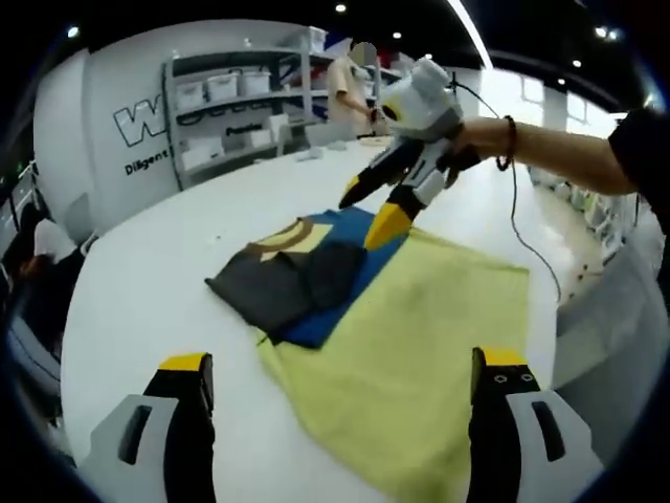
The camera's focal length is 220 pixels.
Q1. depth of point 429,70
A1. 13.8 cm

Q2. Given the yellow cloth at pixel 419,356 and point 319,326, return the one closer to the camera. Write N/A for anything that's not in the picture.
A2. the yellow cloth at pixel 419,356

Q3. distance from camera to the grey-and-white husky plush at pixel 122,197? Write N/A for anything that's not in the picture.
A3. N/A

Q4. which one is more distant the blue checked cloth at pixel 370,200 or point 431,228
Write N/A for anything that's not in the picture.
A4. N/A

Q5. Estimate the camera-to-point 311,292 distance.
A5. 27.2 cm

